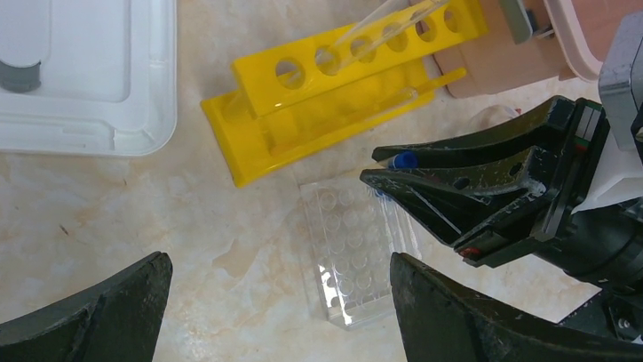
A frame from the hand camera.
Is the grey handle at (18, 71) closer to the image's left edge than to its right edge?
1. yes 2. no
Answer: 1
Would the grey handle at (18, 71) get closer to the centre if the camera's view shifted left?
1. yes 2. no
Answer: 1
